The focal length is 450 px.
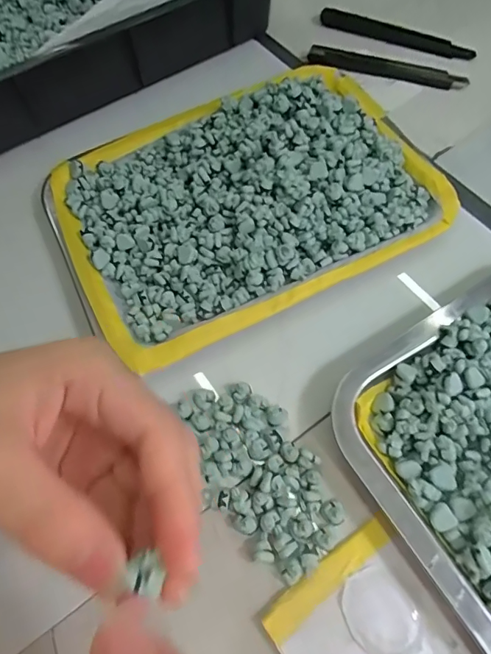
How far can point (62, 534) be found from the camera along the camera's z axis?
124 mm

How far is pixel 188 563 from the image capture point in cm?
12.4

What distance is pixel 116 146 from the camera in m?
0.351

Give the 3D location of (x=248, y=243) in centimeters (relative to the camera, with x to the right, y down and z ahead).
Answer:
(0.2, -5.4, 28.8)

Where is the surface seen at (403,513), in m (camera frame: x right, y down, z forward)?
(0.076, 0.091, 0.217)

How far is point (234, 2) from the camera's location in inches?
14.70

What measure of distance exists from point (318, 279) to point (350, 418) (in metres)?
0.090

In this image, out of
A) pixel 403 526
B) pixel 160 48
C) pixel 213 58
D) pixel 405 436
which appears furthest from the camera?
pixel 213 58

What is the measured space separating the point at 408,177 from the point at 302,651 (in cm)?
28.6

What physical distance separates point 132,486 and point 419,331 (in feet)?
0.606

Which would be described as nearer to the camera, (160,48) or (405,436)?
(405,436)

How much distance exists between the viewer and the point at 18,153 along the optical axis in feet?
1.235

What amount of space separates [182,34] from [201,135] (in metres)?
0.109

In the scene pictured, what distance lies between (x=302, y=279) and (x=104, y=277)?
13.0cm

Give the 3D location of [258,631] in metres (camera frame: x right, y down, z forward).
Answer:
(0.006, 0.149, 0.220)

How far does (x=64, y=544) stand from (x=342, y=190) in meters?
0.258

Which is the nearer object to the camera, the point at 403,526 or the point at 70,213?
the point at 403,526

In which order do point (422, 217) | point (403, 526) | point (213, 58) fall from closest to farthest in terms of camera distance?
point (403, 526), point (422, 217), point (213, 58)

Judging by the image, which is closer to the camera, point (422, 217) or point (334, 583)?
point (334, 583)

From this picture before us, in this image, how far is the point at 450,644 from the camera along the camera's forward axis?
20.8cm

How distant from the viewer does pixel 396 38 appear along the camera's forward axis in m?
0.405

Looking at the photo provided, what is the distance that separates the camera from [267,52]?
442 mm

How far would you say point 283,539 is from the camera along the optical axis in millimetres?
227
